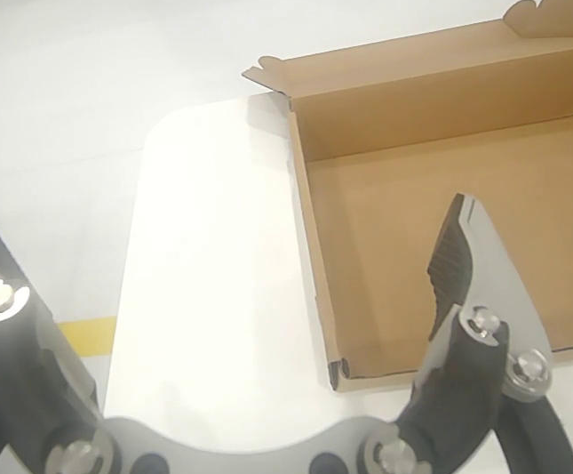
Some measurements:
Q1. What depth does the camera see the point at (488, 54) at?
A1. 37 cm.

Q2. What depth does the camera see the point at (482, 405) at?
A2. 8 cm.

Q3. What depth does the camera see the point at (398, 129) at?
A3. 39 cm.

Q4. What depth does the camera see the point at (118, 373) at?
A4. 33 cm.

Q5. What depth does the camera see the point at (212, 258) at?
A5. 38 cm.

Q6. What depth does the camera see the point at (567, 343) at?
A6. 30 cm.

